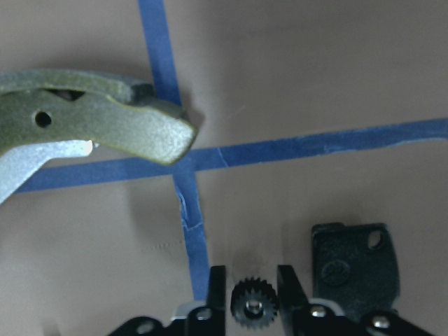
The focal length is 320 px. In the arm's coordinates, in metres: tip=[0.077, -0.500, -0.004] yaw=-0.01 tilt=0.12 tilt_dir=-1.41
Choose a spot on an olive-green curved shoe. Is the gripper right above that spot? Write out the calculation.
Olive-green curved shoe: pixel (106, 129)
Where the gripper would land: (250, 285)
Error right in the image ≈ -0.056 m
Error up in the image ≈ 0.079 m
Image right, in the arm's axes = (cos(yaw), sin(yaw)) = (cos(-0.01), sin(-0.01)) = (1.000, -0.010)
Image up, in the arm's axes = (-sin(yaw), cos(yaw)) = (0.010, 1.000)
Move = error right × image right + error up × image up = -0.056 × (1.000, -0.010) + 0.079 × (0.010, 1.000) = (-0.055, 0.080) m
New position = tip + move = (0.077, -0.500) + (-0.055, 0.080) = (0.022, -0.420) m
Distance to move = √((-0.055)² + 0.080²) = 0.097 m
Lined up (within 0.02 m)? 0.097 ≥ 0.02, so no
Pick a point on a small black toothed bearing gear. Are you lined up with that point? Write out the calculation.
Small black toothed bearing gear: pixel (253, 306)
Where the gripper would land: (250, 285)
Error right in the image ≈ 0.000 m
Error up in the image ≈ -0.004 m
Image right, in the arm's axes = (cos(yaw), sin(yaw)) = (cos(-0.01), sin(-0.01)) = (1.000, -0.010)
Image up, in the arm's axes = (-sin(yaw), cos(yaw)) = (0.010, 1.000)
Move = error right × image right + error up × image up = 0.000 × (1.000, -0.010) + (-0.004) × (0.010, 1.000) = (0.000, -0.004) m
New position = tip + move = (0.077, -0.500) + (0.000, -0.004) = (0.077, -0.504) m
Distance to move = √(0.000² + (-0.004)²) = 0.004 m
Lined up (within 0.02 m)? 0.004 < 0.02, so yes
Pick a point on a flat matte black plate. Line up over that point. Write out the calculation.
Flat matte black plate: pixel (355, 261)
Where the gripper would land: (250, 285)
Error right in the image ≈ 0.049 m
Error up in the image ≈ 0.014 m
Image right, in the arm's axes = (cos(yaw), sin(yaw)) = (cos(-0.01), sin(-0.01)) = (1.000, -0.010)
Image up, in the arm's axes = (-sin(yaw), cos(yaw)) = (0.010, 1.000)
Move = error right × image right + error up × image up = 0.049 × (1.000, -0.010) + 0.014 × (0.010, 1.000) = (0.049, 0.014) m
New position = tip + move = (0.077, -0.500) + (0.049, 0.014) = (0.126, -0.486) m
Distance to move = √(0.049² + 0.014²) = 0.051 m
Already lined up (within 0.02 m)? 0.051 ≥ 0.02, so no
